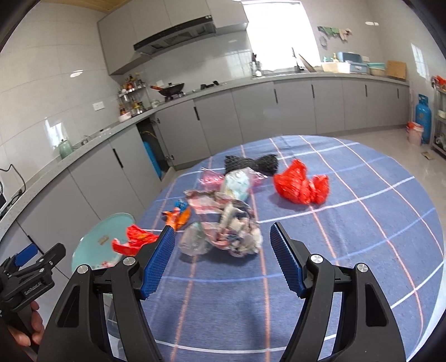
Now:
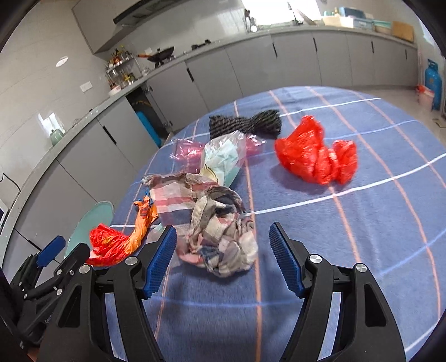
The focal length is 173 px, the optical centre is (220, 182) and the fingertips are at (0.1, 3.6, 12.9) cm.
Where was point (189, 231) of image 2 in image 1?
[220, 225]
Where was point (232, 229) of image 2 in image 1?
[246, 226]
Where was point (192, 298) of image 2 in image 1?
[214, 277]
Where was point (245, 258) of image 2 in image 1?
[255, 243]
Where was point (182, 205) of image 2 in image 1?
[213, 211]
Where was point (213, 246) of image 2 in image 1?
[235, 234]
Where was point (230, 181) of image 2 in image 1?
[242, 200]
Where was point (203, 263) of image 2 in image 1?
[228, 246]
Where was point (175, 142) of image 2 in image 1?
[202, 171]
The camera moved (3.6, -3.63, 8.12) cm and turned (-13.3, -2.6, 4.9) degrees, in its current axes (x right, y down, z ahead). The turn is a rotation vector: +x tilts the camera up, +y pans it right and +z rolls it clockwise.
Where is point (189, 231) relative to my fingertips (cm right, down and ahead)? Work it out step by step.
Match in image 1: (220, 225)
Lens distortion: small
With the camera's turn undone = (220, 225) rotated by (13.3, 2.6, -4.9) degrees = (230, 184)
Shift in y = 184 - 231 = -47 px
Pixels from centre = 184 - 182 = 2 px
Depth = (focal length · move down - pixels from centre · move ahead) / shift = (173 · (-3.63) - 2 · 8.12) / (-47) = (-627.99 - 16.24) / (-47) = -644.23 / (-47) = 13.7 cm
Right of the camera = (x - centre x) · depth / focal length = (189 - 220) · 13.7 / 173 = -2.5 cm
Down from the camera = (y - centre y) · depth / focal length = (231 - 182) · 13.7 / 173 = 3.9 cm
Offset = (right, down, depth) - fingertips = (-2.5, 3.9, 13.7) - (0.1, 3.6, 12.9) = (-2.6, 0.3, 0.8) cm
Is that point where the fingertips would close? maybe
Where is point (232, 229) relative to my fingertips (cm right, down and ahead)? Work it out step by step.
Match in image 1: (246, 226)
Lens distortion: small
With the camera's turn undone = (246, 226) rotated by (13.3, 2.6, -4.9) degrees = (255, 183)
Shift in y = 183 - 229 = -46 px
Pixels from centre = 183 - 182 = 1 px
Depth = (focal length · move down - pixels from centre · move ahead) / shift = (173 · (-3.63) - 1 · 8.12) / (-46) = (-627.99 - 8.12) / (-46) = -636.11 / (-46) = 13.8 cm
Right of the camera = (x - centre x) · depth / focal length = (232 - 220) · 13.8 / 173 = 1.0 cm
Down from the camera = (y - centre y) · depth / focal length = (229 - 182) · 13.8 / 173 = 3.7 cm
Offset = (right, down, depth) - fingertips = (1.0, 3.7, 13.8) - (0.1, 3.6, 12.9) = (0.9, 0.1, 0.9) cm
Is that point where the fingertips would close? maybe
